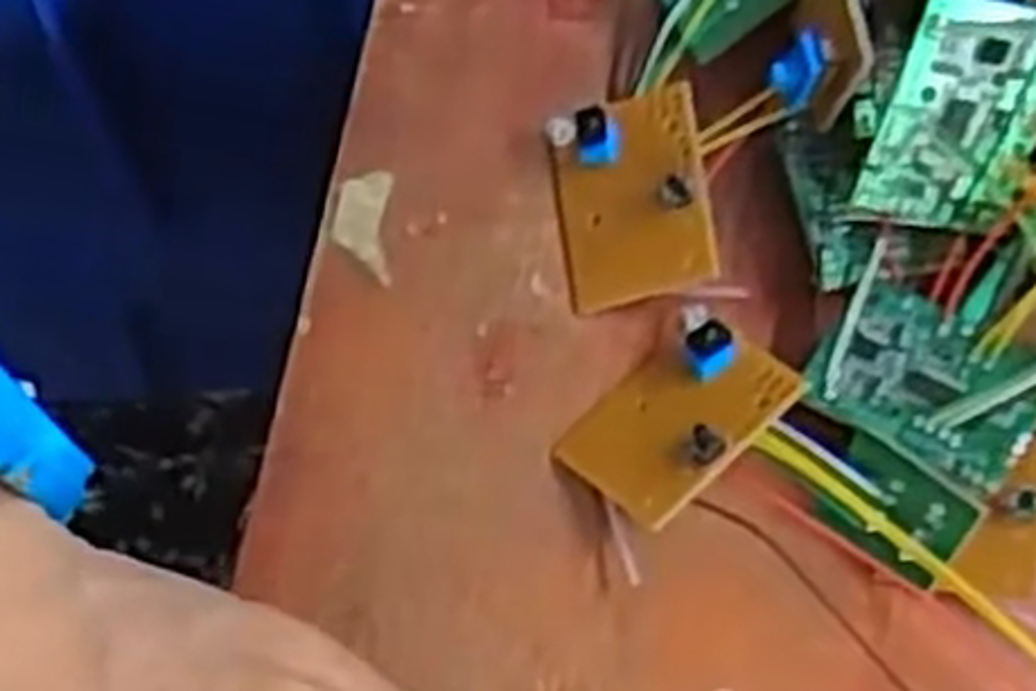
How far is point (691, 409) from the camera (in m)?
0.328
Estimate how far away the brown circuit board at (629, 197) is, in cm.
34.4
